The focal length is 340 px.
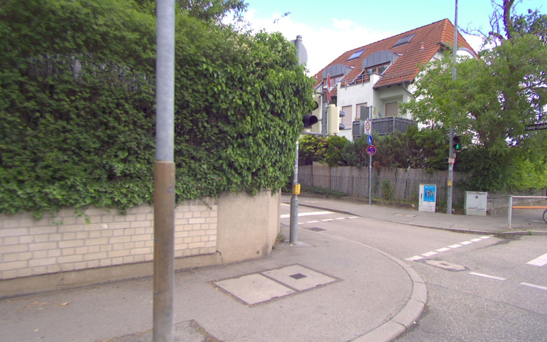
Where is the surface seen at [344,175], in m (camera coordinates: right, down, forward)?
(3.49, 0.19, 16.82)

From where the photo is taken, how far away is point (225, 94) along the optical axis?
4616 mm

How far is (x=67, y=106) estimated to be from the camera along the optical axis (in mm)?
3956

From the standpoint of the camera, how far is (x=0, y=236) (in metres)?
3.40

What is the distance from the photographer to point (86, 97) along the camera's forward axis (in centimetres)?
390

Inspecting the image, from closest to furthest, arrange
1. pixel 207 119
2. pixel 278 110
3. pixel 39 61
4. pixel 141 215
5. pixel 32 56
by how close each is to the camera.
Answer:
pixel 32 56 < pixel 39 61 < pixel 141 215 < pixel 207 119 < pixel 278 110

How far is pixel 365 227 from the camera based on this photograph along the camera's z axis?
9.64 metres

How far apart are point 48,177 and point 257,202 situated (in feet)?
9.10

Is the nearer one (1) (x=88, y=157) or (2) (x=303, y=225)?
(1) (x=88, y=157)

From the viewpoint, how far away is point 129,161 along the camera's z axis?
4020 mm

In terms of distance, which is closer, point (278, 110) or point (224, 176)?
point (224, 176)

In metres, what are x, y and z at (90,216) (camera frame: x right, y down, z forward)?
(-1.98, 0.47, 3.72)

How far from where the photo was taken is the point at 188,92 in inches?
173

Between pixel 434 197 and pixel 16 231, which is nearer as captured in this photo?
pixel 16 231

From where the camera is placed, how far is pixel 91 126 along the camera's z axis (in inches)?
151

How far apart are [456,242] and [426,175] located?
661cm

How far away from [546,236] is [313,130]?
7244mm

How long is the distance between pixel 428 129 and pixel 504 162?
12.6 feet

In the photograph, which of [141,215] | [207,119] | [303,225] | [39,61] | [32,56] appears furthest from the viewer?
[303,225]

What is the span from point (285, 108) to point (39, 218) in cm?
340

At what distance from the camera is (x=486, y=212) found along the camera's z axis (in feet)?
41.6

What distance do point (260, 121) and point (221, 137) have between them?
60 cm

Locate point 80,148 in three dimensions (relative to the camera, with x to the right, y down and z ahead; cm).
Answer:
(-211, -24, 378)
